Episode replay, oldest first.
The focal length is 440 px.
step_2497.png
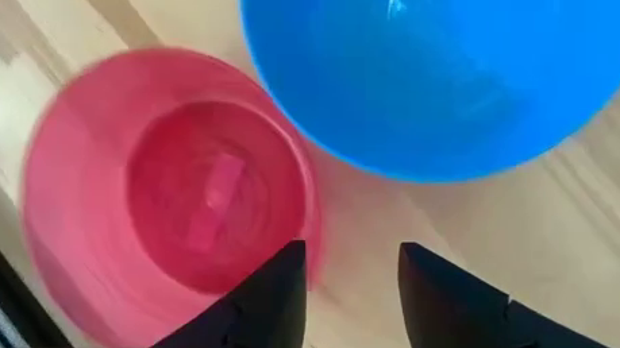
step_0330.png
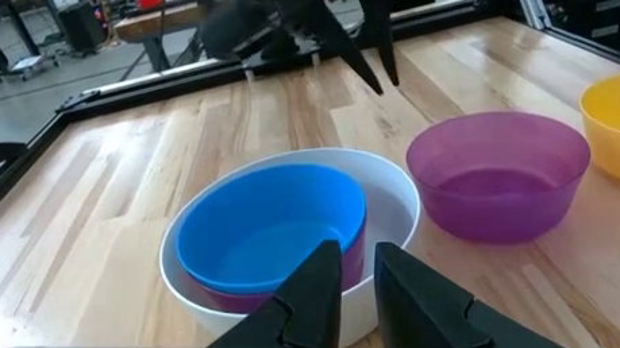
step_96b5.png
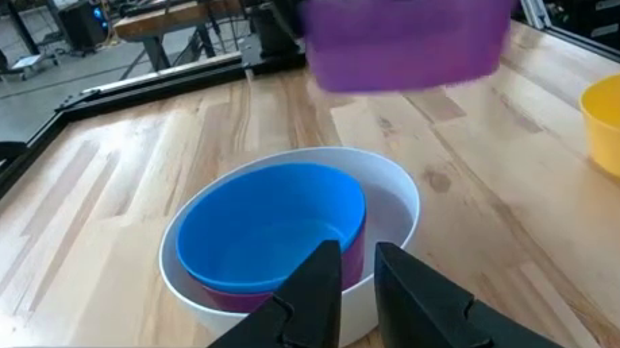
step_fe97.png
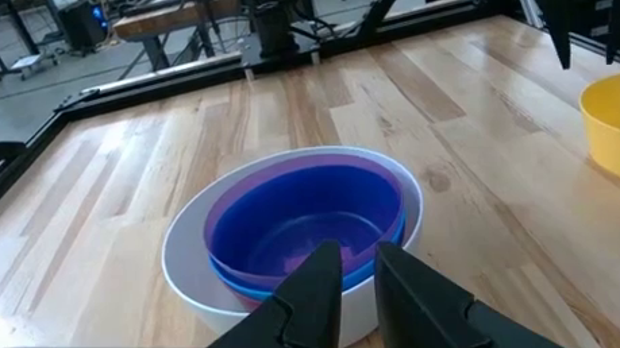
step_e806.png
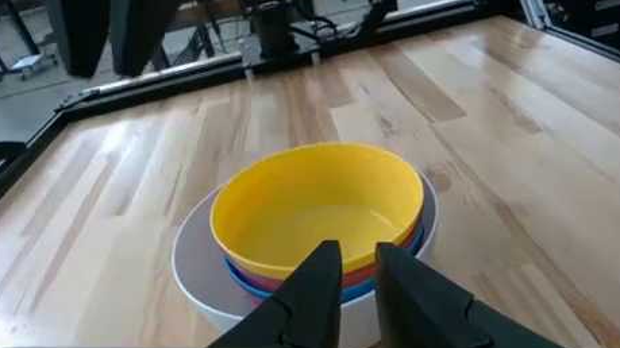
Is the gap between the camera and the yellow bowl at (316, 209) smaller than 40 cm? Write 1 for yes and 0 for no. 1
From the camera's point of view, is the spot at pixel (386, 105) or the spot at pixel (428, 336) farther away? The spot at pixel (386, 105).
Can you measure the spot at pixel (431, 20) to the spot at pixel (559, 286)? 60.6 cm.
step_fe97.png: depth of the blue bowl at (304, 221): 33.1 cm.
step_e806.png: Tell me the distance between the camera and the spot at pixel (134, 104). 76.0 cm.
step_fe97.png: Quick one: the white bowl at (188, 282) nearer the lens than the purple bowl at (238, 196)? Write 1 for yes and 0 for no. 1
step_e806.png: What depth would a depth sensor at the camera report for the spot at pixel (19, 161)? 61.5 cm.
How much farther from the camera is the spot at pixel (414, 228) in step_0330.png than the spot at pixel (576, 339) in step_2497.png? 18.8 cm.
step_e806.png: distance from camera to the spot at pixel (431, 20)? 76.6 cm.
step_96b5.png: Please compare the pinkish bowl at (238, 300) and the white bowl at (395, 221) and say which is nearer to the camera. The pinkish bowl.
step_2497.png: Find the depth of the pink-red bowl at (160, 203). 21.6 cm.
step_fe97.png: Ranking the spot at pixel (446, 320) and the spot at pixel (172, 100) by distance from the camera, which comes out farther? The spot at pixel (172, 100).
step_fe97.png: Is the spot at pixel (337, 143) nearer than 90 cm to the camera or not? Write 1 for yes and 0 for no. 1
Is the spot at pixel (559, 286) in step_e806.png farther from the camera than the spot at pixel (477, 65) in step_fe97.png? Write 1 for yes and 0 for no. 0
